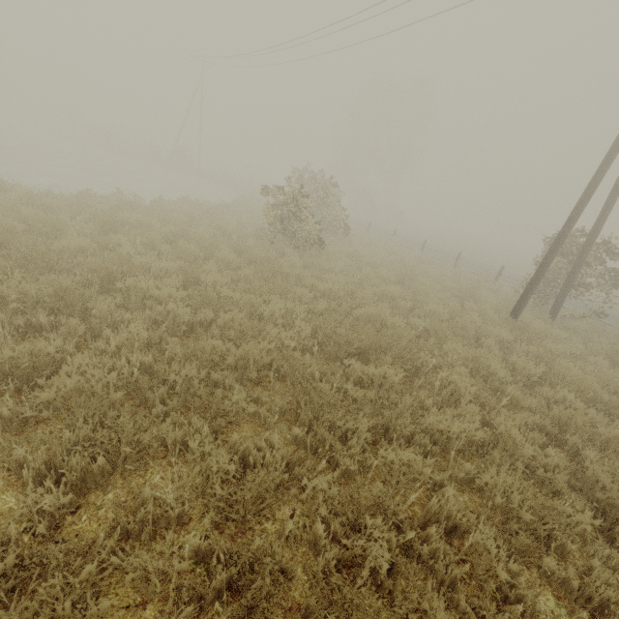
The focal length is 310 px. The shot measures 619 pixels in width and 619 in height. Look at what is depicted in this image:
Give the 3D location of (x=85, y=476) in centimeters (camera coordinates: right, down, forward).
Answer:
(-196, 146, 270)

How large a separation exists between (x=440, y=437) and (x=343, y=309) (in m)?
3.91

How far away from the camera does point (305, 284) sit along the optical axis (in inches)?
335

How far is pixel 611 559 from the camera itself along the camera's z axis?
10.7ft

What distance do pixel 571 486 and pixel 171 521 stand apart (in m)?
5.04

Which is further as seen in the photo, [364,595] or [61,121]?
[61,121]

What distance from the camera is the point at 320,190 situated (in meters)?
16.5

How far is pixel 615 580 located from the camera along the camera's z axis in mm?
3029

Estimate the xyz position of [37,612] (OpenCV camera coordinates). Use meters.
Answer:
(-1.72, 1.92, 1.96)

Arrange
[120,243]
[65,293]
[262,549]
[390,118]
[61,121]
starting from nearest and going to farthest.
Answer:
1. [262,549]
2. [65,293]
3. [120,243]
4. [390,118]
5. [61,121]

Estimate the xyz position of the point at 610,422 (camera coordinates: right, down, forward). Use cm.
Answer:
(567, 212, 582)

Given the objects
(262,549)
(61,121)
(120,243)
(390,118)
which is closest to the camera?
(262,549)

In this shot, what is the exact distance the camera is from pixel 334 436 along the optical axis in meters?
4.02

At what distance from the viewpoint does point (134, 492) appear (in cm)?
282

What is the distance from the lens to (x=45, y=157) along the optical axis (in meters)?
23.5

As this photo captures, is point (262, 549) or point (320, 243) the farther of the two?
point (320, 243)

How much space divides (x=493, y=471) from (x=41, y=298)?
20.8 feet

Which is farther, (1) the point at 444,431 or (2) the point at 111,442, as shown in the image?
(1) the point at 444,431

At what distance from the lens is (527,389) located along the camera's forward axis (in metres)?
6.74

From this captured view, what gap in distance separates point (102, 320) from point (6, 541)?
10.1ft

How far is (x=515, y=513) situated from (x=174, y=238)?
9533mm
